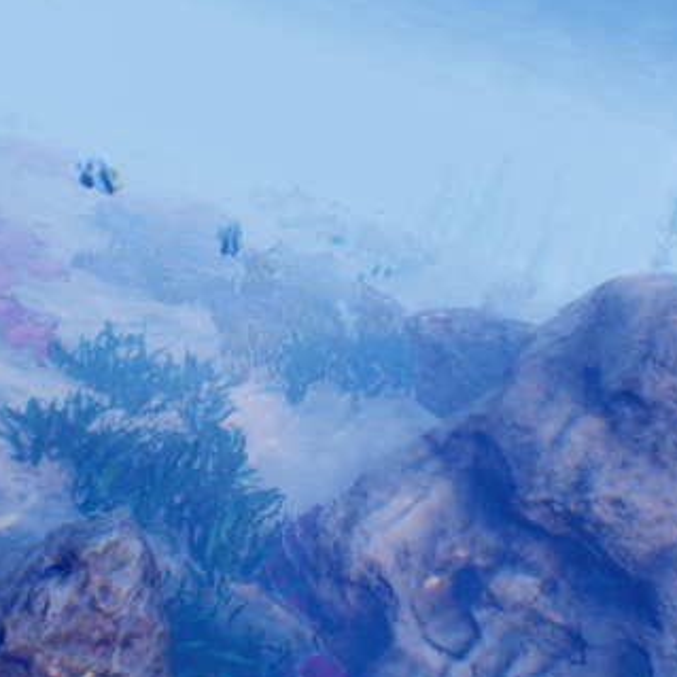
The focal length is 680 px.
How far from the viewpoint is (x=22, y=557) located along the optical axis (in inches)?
238

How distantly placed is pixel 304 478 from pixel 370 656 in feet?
14.1

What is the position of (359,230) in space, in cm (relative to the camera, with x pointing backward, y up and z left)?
(-3551, 585, -101)

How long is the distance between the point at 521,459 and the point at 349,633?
10.4 ft

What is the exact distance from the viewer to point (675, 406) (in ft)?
23.6

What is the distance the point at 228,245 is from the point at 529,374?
4.50 meters

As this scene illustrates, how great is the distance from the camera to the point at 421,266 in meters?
30.7

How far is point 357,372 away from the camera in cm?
1534

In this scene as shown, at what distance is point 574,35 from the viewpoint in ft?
91.3

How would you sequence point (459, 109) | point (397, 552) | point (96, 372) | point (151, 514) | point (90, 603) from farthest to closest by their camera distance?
point (459, 109) > point (96, 372) > point (151, 514) > point (397, 552) > point (90, 603)

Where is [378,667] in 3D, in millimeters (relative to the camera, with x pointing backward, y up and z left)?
(-8122, -3631, -413)

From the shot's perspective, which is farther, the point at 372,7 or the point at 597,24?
the point at 372,7

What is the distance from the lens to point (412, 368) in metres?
14.2

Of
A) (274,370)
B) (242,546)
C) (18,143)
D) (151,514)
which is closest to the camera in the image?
(151,514)

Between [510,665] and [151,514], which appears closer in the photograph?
[510,665]

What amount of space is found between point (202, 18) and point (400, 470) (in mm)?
63638

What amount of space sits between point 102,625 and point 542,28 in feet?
97.0

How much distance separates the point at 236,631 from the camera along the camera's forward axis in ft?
26.5

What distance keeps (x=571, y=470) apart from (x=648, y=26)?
2208cm

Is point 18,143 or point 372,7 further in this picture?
point 372,7

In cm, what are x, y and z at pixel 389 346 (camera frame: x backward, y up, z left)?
(-1642, -12, -116)

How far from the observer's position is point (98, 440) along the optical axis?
9.89m

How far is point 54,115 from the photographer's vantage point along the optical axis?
57957mm
